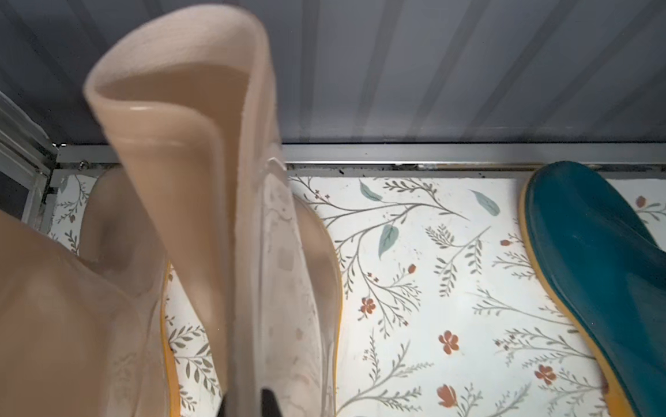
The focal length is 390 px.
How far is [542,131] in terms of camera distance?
44.8 centimetres

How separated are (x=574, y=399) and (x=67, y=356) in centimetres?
37.3

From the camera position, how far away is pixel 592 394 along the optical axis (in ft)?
1.202

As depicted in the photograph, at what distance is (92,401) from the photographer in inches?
7.29

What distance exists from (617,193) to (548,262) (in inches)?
3.16

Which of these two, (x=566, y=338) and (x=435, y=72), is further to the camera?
(x=566, y=338)

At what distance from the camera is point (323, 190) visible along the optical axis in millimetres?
397

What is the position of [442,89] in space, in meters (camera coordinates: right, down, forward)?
(0.092, -0.100, 0.369)

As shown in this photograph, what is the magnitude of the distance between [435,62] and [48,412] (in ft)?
1.109

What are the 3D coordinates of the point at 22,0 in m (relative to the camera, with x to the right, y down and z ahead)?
(-0.223, -0.141, 0.232)

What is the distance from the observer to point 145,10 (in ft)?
0.834

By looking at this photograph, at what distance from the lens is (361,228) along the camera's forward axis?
0.389m

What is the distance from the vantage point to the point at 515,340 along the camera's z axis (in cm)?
37.2

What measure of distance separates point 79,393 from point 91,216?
192 mm

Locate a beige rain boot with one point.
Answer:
(189, 144)

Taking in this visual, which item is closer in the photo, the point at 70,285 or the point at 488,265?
the point at 70,285

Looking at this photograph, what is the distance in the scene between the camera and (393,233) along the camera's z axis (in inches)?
15.37

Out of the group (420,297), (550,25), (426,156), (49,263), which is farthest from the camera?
(426,156)
